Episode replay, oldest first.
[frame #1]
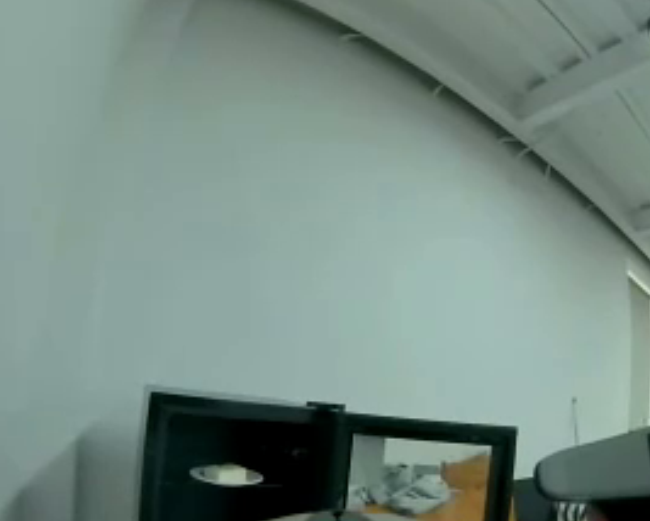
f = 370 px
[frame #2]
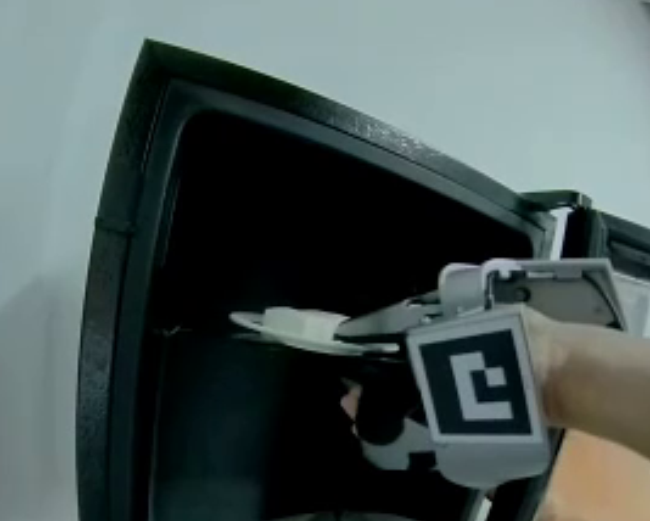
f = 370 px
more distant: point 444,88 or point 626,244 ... point 444,88
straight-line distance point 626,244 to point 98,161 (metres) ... 0.79
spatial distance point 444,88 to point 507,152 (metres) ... 0.25
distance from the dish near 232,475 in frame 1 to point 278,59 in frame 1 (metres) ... 1.66
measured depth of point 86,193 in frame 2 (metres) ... 0.63
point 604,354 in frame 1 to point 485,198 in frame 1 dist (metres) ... 1.60
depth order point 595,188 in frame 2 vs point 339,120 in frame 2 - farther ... point 595,188 in frame 2
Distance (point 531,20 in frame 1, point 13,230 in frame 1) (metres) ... 2.29
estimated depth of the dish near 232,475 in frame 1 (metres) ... 0.65
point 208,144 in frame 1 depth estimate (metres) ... 1.36
